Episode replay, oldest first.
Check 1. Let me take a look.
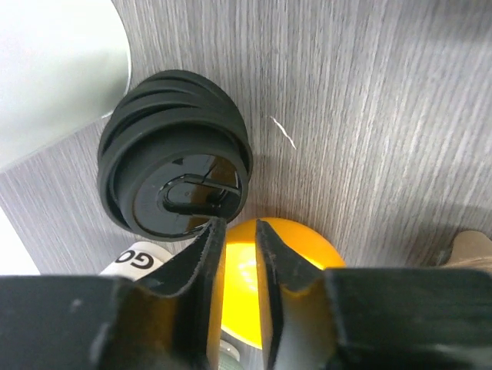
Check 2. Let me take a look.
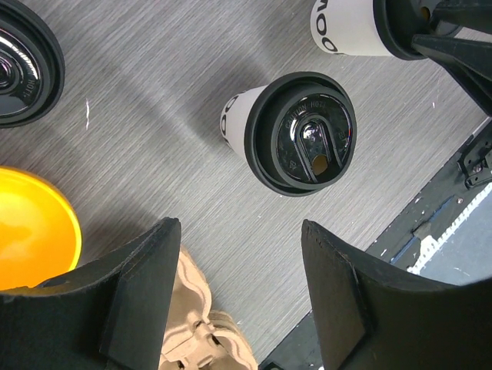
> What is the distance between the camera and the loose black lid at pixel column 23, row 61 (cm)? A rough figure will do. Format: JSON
{"estimate_cm": 20}
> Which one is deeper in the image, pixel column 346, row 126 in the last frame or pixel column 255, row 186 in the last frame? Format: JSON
{"estimate": "pixel column 255, row 186 in the last frame"}
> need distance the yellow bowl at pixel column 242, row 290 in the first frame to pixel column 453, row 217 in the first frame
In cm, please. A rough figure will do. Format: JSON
{"estimate_cm": 15}
